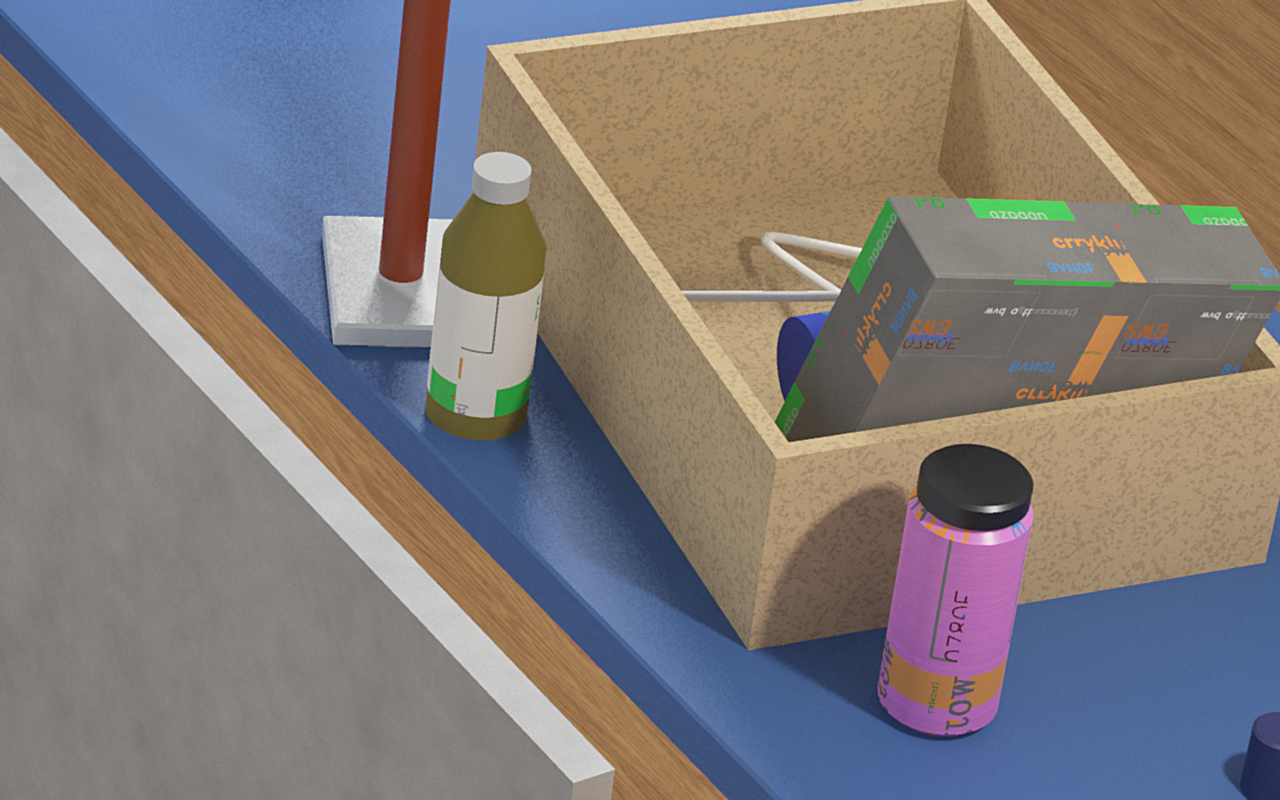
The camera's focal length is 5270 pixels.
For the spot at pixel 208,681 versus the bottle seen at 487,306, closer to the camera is the spot at pixel 208,681.
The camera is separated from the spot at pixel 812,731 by 8.6ft.
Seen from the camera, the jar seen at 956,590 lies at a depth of 8.5ft.
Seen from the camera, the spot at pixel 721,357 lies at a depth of 8.8ft.
